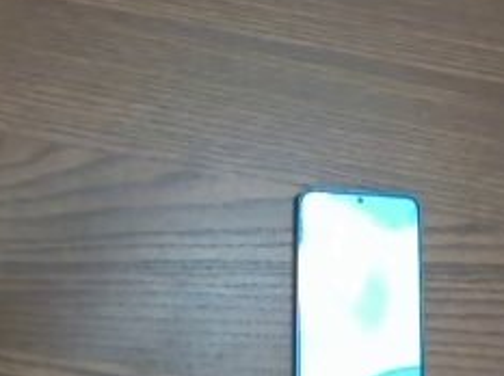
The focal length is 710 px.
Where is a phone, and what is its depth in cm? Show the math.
Position in the image: (357, 264)
Opposite edges: (297, 329), (422, 329)
Span in pixels = 422 - 297 = 125 px
Physical span ≈ 7.4 cm
Depth = focal length × physical span / span in pixels = 710 × 7.4 / 125 = 42.0 cm
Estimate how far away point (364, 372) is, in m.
0.400
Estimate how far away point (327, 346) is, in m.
0.400
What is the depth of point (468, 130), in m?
0.443
